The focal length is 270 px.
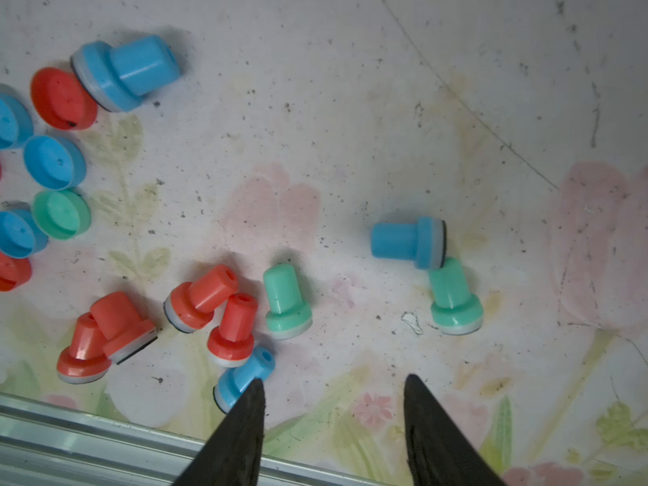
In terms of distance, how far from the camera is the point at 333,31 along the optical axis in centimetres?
12.6

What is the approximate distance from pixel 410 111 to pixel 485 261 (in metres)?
0.090

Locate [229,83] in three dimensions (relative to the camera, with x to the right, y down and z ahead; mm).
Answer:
(-47, -74, 135)

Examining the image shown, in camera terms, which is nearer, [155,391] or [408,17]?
[408,17]

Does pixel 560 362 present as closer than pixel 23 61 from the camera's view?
No

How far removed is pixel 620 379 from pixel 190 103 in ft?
1.000

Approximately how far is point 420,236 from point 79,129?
0.608 feet

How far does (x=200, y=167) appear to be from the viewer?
14.9cm

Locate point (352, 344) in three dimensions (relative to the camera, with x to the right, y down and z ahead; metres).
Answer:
(0.019, 0.062, 0.178)

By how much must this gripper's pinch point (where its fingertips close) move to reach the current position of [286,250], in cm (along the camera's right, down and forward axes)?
(-2.5, -4.5, 6.5)

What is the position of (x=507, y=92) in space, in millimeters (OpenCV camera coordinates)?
(90, -69, 129)

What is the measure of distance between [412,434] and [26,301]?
0.791 feet

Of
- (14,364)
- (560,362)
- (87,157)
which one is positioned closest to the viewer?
(87,157)

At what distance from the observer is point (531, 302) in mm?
162

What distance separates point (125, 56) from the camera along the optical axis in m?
0.117

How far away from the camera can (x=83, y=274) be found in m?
0.173

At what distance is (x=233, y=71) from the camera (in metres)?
0.134

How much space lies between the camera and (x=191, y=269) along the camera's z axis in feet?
0.551

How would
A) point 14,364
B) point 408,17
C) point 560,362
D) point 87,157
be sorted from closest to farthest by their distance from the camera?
point 408,17
point 87,157
point 560,362
point 14,364

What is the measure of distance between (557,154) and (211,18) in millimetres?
183

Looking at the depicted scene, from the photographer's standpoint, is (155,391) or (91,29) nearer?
(91,29)

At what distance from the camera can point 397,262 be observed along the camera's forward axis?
0.159 meters

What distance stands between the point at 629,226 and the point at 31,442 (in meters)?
0.431

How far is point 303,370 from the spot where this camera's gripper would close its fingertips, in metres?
0.097

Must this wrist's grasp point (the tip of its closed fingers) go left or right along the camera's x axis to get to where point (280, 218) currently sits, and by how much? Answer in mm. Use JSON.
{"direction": "left", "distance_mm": 28}

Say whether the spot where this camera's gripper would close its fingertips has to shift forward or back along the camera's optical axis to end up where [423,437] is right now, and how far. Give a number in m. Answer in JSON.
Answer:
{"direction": "back", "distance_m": 0.018}

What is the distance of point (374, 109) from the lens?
0.135 meters
